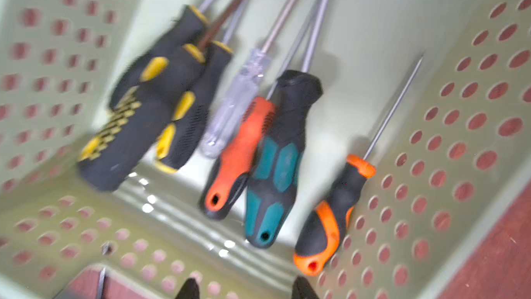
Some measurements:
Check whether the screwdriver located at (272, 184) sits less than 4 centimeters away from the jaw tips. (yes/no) no
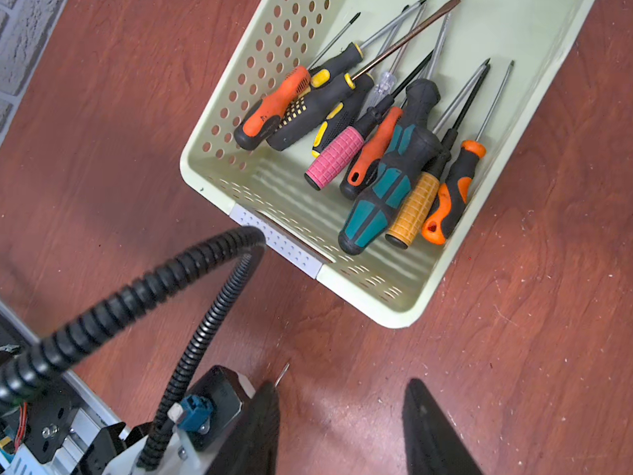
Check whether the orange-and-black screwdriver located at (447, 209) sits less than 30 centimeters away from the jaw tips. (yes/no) yes
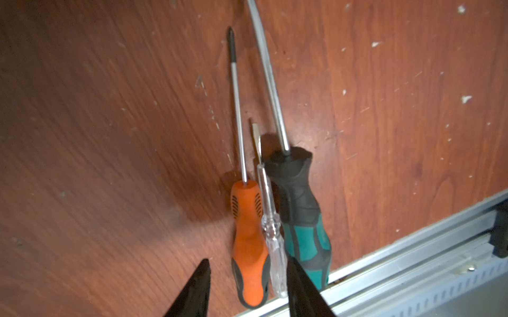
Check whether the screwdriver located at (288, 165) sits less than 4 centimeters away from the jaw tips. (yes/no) no
